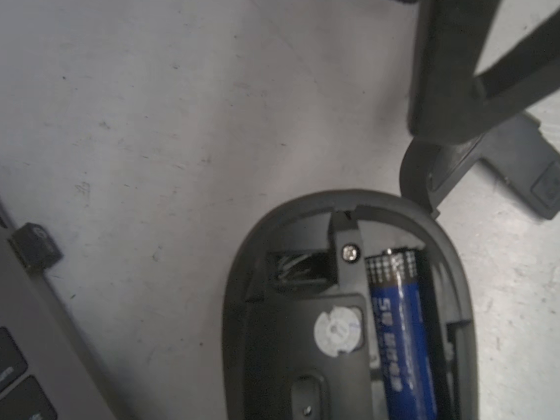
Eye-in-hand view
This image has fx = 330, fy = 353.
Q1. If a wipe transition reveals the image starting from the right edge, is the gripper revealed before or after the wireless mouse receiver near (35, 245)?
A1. Before.

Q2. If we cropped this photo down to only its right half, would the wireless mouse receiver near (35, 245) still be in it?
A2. No.

